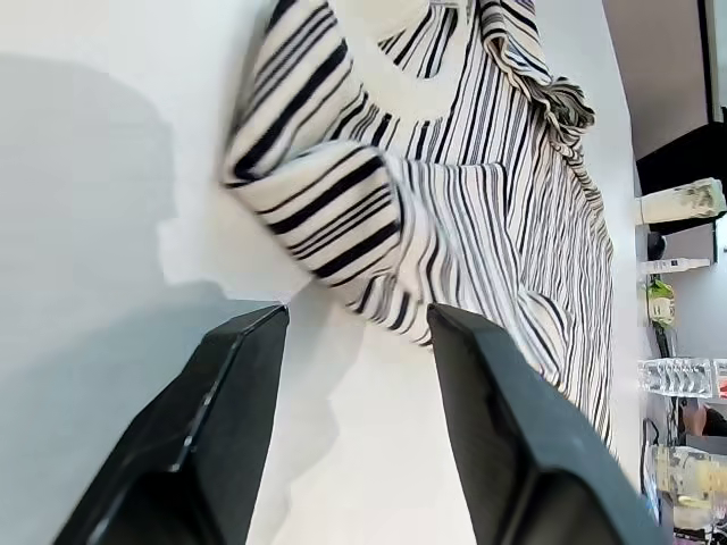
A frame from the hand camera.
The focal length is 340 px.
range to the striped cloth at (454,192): 17 centimetres.
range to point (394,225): 11 centimetres.
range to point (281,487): 11 centimetres.
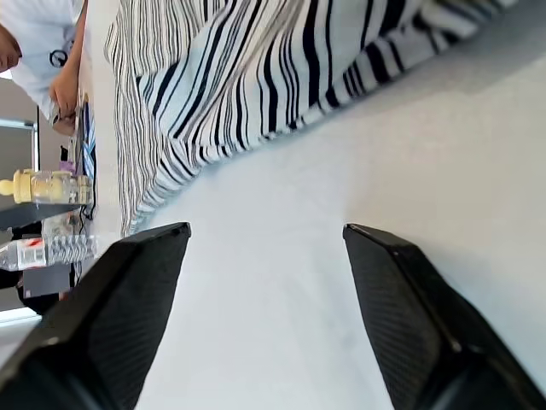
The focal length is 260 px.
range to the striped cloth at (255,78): 13 centimetres.
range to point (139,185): 32 centimetres.
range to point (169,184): 25 centimetres.
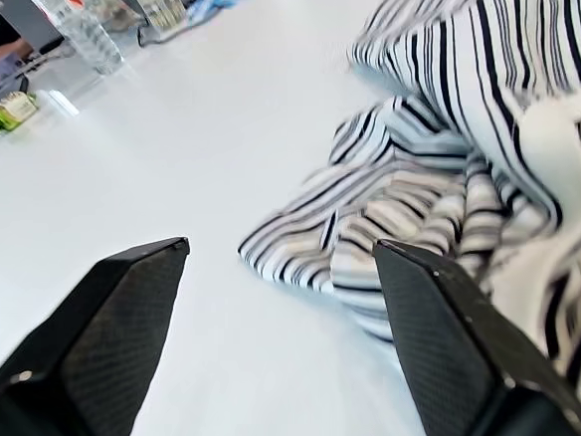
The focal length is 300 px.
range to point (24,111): 64 centimetres.
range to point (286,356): 15 centimetres.
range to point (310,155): 24 centimetres.
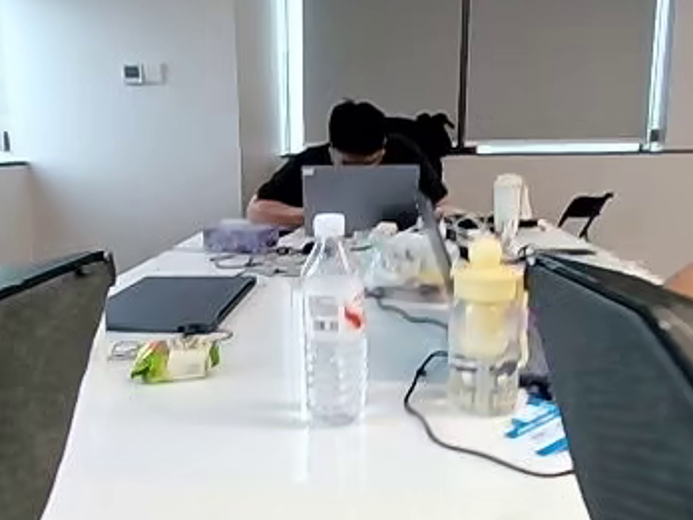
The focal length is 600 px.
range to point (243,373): 80 centimetres.
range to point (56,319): 8 centimetres.
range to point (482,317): 67 centimetres.
